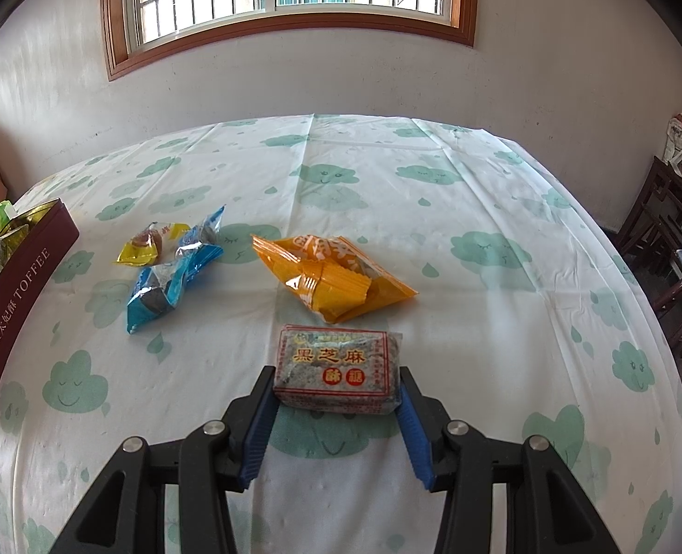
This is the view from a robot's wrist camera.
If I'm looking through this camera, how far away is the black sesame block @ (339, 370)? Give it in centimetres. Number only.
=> 10.3
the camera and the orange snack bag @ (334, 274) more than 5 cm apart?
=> Yes
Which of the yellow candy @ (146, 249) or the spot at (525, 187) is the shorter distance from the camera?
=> yellow candy @ (146, 249)
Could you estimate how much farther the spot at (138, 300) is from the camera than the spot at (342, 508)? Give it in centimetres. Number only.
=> 4.5
